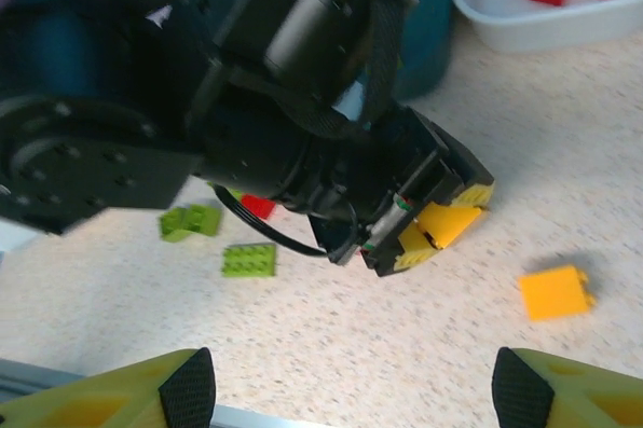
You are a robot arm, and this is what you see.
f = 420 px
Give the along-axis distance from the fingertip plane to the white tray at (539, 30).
27.5cm.
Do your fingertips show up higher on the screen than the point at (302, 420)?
Yes.
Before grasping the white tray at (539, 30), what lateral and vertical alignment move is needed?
14.2cm right, 5.6cm up.
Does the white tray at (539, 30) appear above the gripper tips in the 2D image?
Yes.
